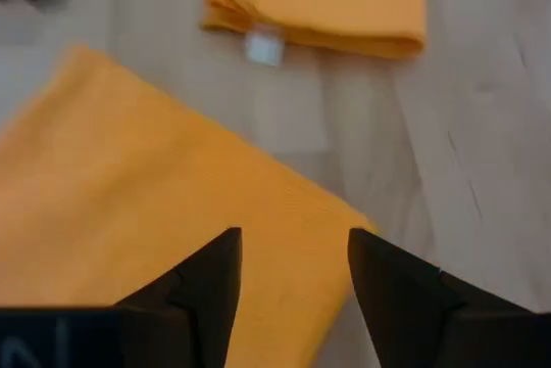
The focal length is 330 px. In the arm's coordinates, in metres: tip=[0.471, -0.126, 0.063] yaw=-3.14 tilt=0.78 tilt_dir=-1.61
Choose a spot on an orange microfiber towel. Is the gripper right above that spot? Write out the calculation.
Orange microfiber towel: pixel (112, 179)
Where the gripper would land: (288, 274)
Error right in the image ≈ -0.091 m
Error up in the image ≈ 0.046 m
Image right, in the arm's axes = (cos(yaw), sin(yaw)) = (cos(-3.14), sin(-3.14)) = (-1.000, -0.002)
Image up, in the arm's axes = (-sin(yaw), cos(yaw)) = (0.002, -1.000)
Move = error right × image right + error up × image up = -0.091 × (-1.000, -0.002) + 0.046 × (0.002, -1.000) = (0.091, -0.046) m
Target = tip + move = (0.471, -0.126) + (0.091, -0.046) = (0.562, -0.172) m
Distance to move = √(0.091² + (-0.046)²) = 0.102 m
Lined up (within 0.02 m)? 0.102 ≥ 0.02, so no
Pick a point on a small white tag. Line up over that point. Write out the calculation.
Small white tag: pixel (264, 42)
Where the gripper would land: (288, 274)
Error right in the image ≈ -0.013 m
Error up in the image ≈ 0.141 m
Image right, in the arm's axes = (cos(yaw), sin(yaw)) = (cos(-3.14), sin(-3.14)) = (-1.000, -0.002)
Image up, in the arm's axes = (-sin(yaw), cos(yaw)) = (0.002, -1.000)
Move = error right × image right + error up × image up = -0.013 × (-1.000, -0.002) + 0.141 × (0.002, -1.000) = (0.013, -0.141) m
Target = tip + move = (0.471, -0.126) + (0.013, -0.141) = (0.484, -0.267) m
Distance to move = √(0.013² + (-0.141)²) = 0.142 m
Lined up before the move (within 0.02 m)? 0.142 ≥ 0.02, so no
